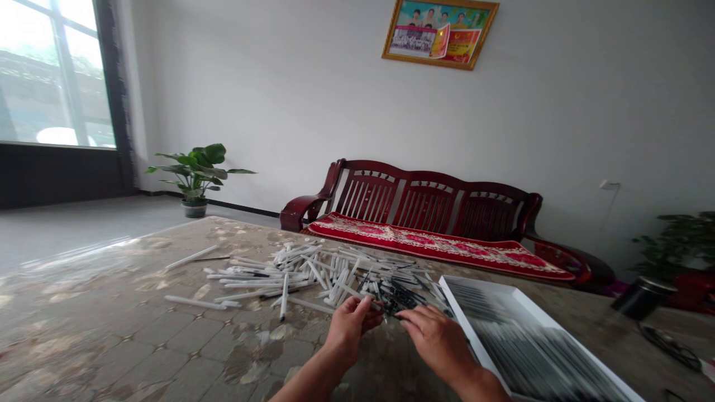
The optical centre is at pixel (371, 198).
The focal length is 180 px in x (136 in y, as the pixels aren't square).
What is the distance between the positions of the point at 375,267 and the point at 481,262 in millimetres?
776

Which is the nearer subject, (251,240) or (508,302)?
(508,302)

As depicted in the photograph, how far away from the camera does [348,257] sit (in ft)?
1.987

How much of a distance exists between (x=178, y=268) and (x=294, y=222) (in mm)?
547

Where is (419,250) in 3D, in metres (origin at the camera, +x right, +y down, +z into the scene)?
(0.267, 0.382, 0.979)

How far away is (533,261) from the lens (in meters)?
1.176

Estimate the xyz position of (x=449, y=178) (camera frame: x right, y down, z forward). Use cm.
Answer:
(67.4, -22.5, 151.3)

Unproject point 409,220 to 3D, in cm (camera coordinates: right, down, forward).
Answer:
(32.5, 24.8, 149.3)

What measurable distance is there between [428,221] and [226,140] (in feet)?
6.731

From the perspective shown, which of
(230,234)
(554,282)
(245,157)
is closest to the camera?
(230,234)

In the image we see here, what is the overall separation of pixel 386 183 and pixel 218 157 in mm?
1450

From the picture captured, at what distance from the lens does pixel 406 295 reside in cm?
47.5

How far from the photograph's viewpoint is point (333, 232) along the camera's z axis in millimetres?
1033

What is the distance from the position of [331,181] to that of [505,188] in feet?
4.839

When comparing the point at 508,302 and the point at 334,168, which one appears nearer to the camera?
the point at 508,302

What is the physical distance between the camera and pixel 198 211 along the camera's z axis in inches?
61.57

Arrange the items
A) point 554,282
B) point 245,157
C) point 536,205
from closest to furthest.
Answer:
point 554,282 → point 536,205 → point 245,157

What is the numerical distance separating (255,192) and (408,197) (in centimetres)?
146.0

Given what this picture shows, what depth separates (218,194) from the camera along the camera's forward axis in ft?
5.162

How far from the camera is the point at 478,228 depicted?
149.6cm

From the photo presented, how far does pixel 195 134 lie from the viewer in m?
1.627

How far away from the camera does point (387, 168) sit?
147.6 cm
